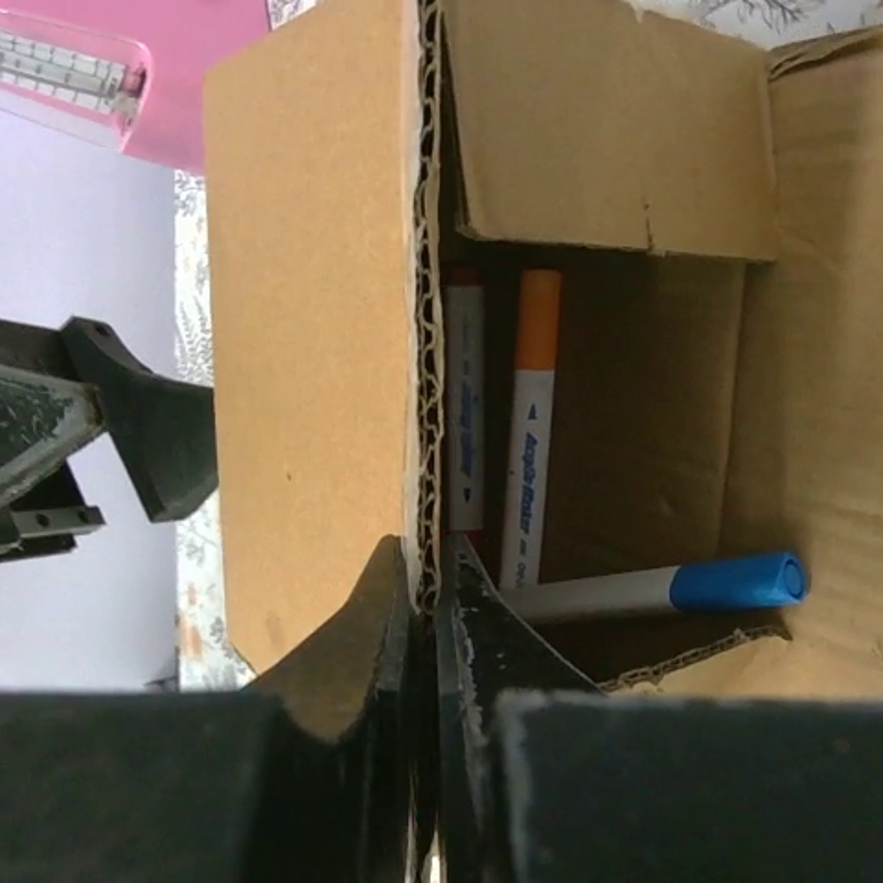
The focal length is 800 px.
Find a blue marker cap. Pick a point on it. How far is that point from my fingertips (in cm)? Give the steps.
Where the fingertips would meet: pixel (426, 548), depth ≈ 14.9 cm
Blue marker cap: pixel (740, 584), depth ≈ 18.7 cm
Forward = object depth - fingertip depth = 18.7 - 14.9 = 3.8 cm
Right of the fingertips ≈ 7.4 cm
Down from the fingertips ≈ 1.3 cm
Total distance = √(forward² + right² + down²) = √(3.8² + 7.4² + 1.3²) = 8.4 cm
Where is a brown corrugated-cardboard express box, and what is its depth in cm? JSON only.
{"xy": [576, 137], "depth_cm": 14.4}
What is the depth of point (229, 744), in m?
0.033
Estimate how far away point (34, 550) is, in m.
0.293
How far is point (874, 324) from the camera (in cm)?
17.2
